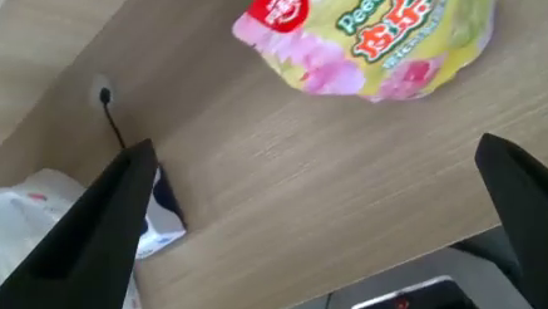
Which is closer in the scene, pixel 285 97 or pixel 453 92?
pixel 453 92

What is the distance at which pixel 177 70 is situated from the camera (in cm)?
55.4

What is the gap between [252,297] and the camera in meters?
0.500

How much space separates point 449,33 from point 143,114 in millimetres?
427

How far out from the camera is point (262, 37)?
0.916ft

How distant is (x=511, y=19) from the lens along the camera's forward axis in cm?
35.7

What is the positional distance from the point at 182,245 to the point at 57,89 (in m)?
0.360

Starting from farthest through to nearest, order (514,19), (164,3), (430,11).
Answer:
(164,3) > (514,19) > (430,11)

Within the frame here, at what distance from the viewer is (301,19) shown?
0.270m

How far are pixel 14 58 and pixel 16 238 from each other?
0.947 feet

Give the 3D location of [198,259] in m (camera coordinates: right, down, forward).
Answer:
(-0.099, 0.138, 0.542)

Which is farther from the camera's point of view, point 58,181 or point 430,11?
point 58,181

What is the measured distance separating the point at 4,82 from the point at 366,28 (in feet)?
1.980

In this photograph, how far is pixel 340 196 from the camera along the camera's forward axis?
44.0cm

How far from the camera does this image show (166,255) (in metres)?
0.573

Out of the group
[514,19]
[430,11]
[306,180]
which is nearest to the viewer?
[430,11]

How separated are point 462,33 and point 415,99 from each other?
0.304 feet

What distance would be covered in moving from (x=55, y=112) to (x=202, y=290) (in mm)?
402

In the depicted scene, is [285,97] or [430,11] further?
[285,97]

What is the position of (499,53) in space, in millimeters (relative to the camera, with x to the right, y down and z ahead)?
(200, -90, 362)

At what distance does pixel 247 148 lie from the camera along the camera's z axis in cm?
49.9

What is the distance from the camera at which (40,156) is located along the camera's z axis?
2.375 feet

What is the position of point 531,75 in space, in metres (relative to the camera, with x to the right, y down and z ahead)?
(0.221, -0.068, 0.349)
